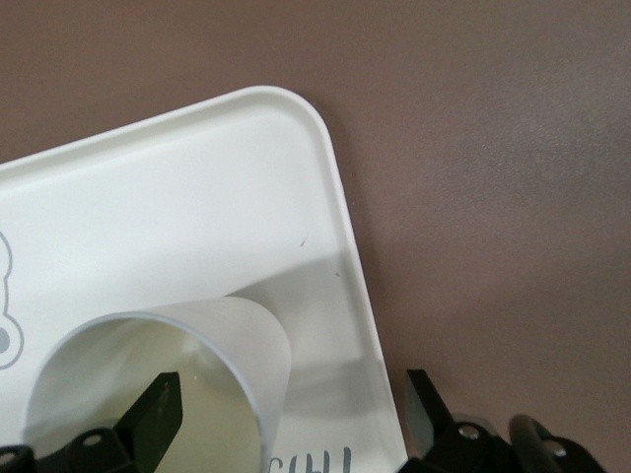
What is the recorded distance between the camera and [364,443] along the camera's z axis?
0.601ft

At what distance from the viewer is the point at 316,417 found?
0.610ft

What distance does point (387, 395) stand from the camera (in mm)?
178

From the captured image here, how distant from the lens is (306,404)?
187 mm

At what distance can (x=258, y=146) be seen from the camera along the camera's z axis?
184mm

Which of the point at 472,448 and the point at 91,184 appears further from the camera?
the point at 91,184

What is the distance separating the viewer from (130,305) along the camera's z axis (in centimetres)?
19.8

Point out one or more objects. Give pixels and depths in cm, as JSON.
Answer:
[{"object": "cup", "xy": [212, 404], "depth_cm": 18.4}]

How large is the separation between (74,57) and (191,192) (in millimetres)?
99

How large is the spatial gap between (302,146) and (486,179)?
8.7 centimetres

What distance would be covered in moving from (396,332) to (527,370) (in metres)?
0.062

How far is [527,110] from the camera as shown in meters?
0.172

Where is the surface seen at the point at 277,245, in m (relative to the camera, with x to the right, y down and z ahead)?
(-0.020, 0.004, 0.186)

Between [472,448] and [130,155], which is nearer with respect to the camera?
[472,448]

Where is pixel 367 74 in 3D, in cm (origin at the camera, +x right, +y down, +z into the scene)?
(2.4, -7.8, 18.1)

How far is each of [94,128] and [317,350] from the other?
16.4 cm

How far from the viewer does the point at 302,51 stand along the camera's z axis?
0.606 ft

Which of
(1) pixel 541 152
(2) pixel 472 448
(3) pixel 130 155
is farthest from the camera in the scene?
(3) pixel 130 155
